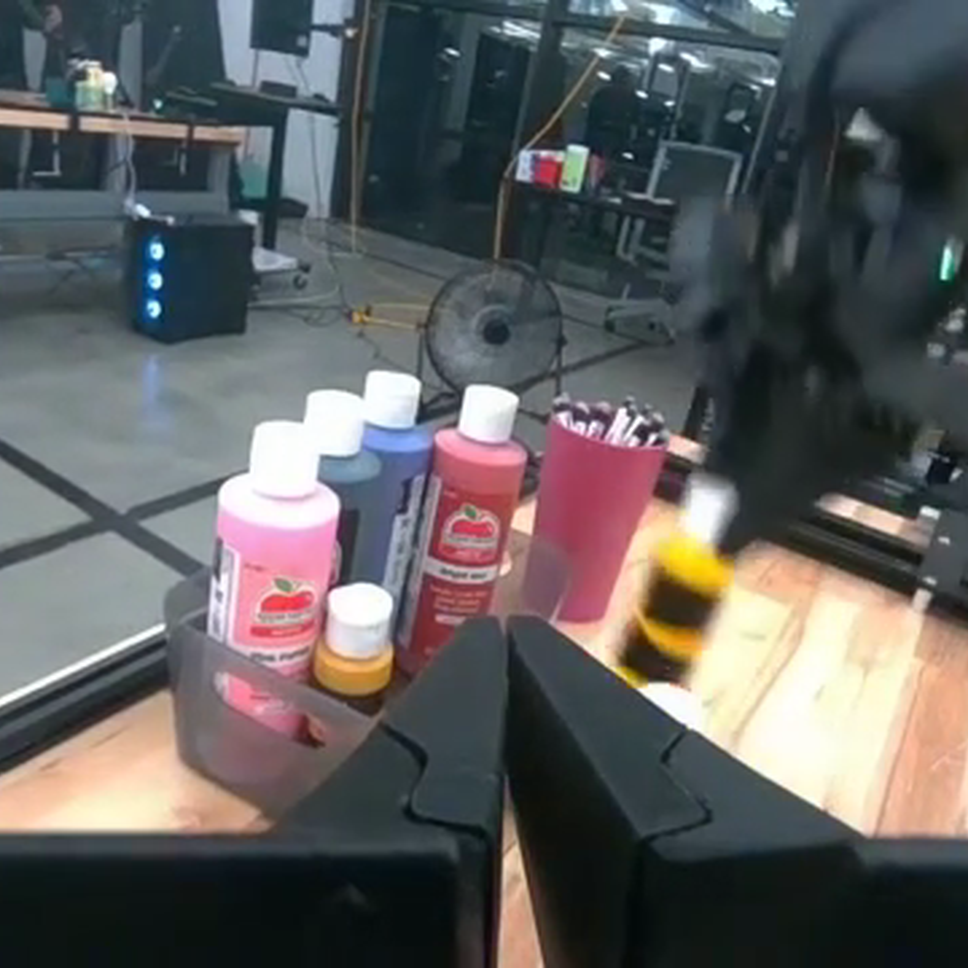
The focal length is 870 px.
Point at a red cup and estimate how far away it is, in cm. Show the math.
Pixel: (598, 506)
Endpoints: (536, 514), (632, 538)
Size in pixels = √((632 - 536)² + (538 - 514)²) = 99 px
True size ≈ 6.3 cm
Distance = focal length × true size / size in pixels = 870 × 6.3 / 99 = 55.4 cm
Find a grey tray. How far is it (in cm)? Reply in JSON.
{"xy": [246, 721], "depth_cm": 36.7}
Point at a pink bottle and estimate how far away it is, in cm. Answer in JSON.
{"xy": [278, 571], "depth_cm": 34.1}
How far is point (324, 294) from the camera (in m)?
4.461
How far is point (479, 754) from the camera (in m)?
0.069
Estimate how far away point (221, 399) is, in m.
3.142
